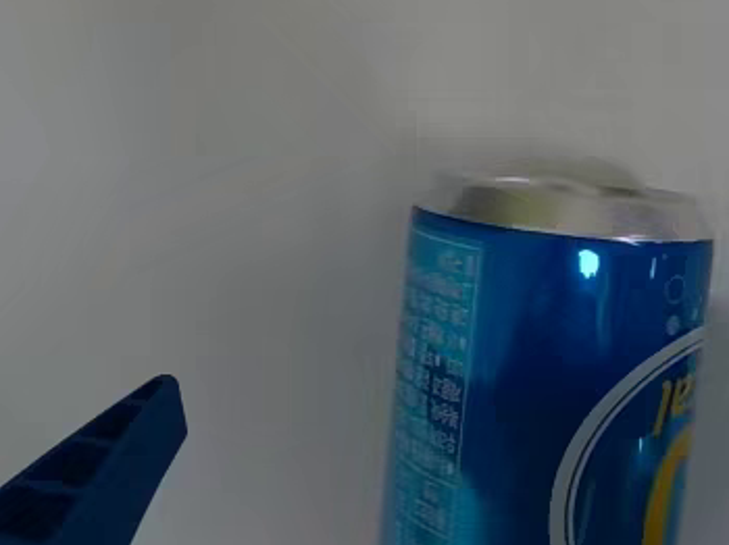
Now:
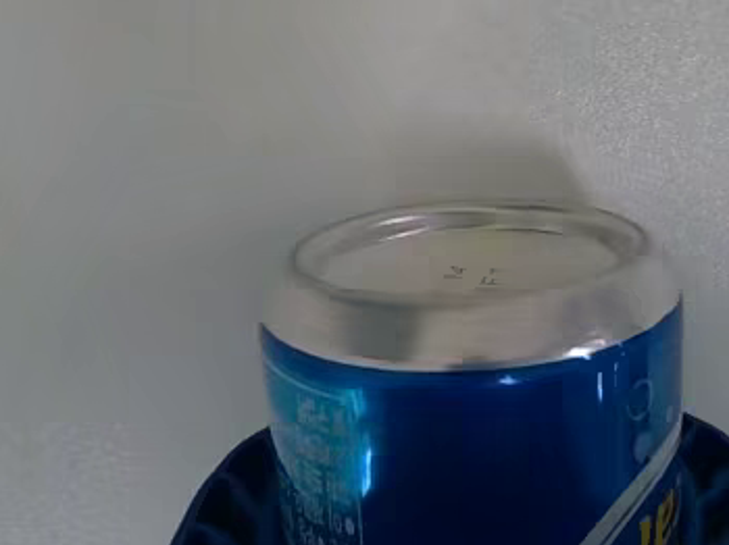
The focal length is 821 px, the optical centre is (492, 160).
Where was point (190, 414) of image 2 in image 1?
[332, 384]
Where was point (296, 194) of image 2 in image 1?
[389, 197]
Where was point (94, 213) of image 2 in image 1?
[241, 236]
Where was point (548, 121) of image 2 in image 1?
[571, 108]
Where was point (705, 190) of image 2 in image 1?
[701, 139]
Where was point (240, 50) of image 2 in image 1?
[333, 96]
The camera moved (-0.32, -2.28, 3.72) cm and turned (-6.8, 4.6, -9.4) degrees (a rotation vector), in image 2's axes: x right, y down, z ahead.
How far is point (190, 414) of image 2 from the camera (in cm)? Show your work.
Same point in image 1: (332, 384)
Lens distortion: small
Corrected for the turn = (332, 384) rotated by (6.8, -4.6, 9.4) degrees = (240, 252)
Parallax in y = 252 − 414 = -162 px
Pixels from centre = 252 − 160 = 92 px
Depth = (focal length × move down − pixels from centre × move ahead) / parallax = (821 × (-2.28) − 92 × 3.72) / (-162) = (-1871.88 − 342.24) / (-162) = -2214.12 / (-162) = 13.7 cm
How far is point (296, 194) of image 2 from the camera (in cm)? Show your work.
Same point in image 1: (389, 197)
Lens distortion: small
Corrected for the turn = (389, 197) rotated by (6.8, -4.6, 9.4) degrees = (324, 77)
Parallax in y = 77 − 194 = -117 px
Pixels from centre = 77 − 160 = -83 px
Depth = (focal length × move down − pixels from centre × move ahead) / parallax = (821 × (-2.28) − (-83) × 3.72) / (-117) = (-1871.88 − (-308.76)) / (-117) = -1563.12 / (-117) = 13.4 cm
